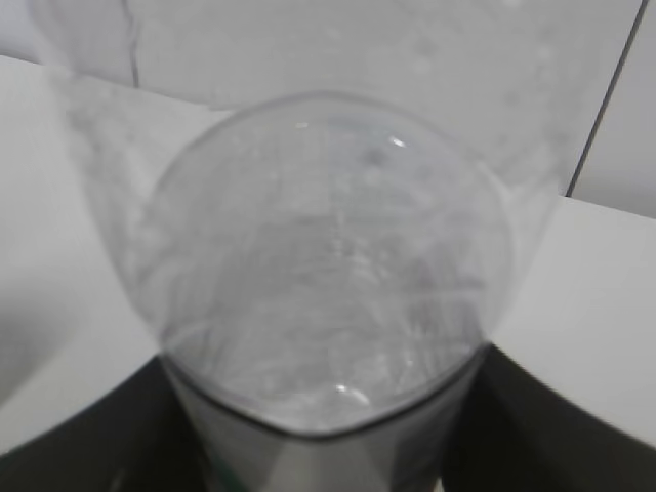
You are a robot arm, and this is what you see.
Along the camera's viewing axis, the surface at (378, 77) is 15.5 inches out.
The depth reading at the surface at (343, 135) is 14.8 inches.
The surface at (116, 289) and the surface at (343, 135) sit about 7.5 inches from each other.
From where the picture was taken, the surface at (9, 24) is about 20.7 inches away.
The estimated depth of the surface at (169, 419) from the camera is 3.0 inches.
